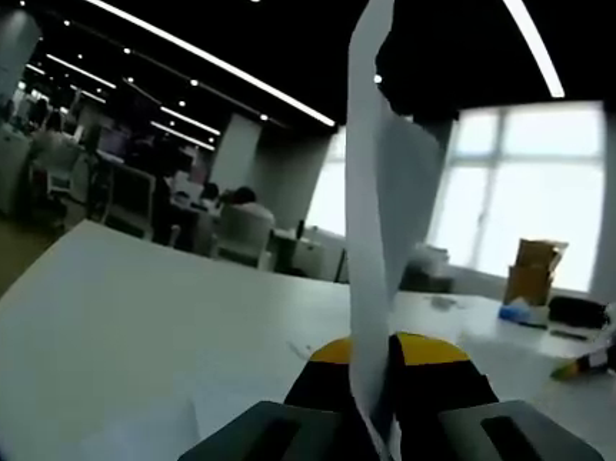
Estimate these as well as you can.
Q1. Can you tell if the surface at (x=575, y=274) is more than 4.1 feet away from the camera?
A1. Yes.

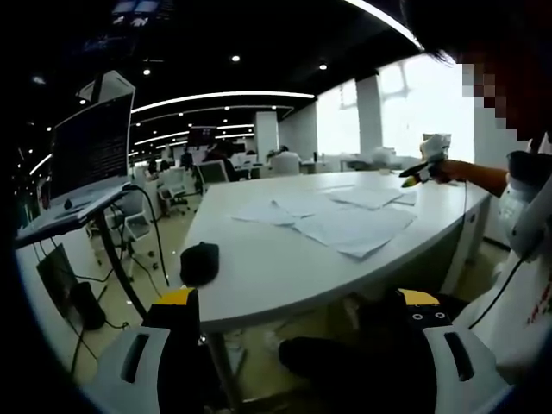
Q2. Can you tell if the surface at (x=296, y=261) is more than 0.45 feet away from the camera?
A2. Yes.

